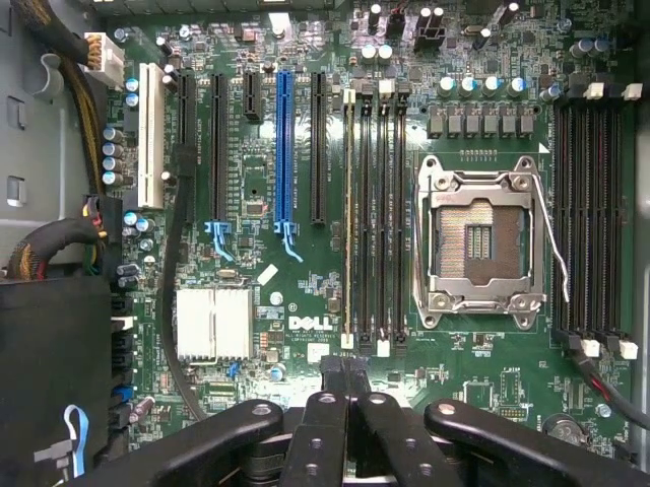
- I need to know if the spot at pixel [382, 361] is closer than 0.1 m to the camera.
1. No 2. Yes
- 1
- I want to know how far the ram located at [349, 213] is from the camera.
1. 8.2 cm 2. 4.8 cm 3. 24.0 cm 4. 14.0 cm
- 3
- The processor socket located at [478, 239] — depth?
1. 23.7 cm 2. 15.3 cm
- 1
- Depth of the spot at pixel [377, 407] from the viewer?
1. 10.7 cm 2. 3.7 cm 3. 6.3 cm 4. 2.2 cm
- 1
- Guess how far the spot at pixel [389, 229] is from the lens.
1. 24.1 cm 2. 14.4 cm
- 1
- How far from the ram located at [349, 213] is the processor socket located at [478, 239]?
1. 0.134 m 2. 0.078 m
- 2
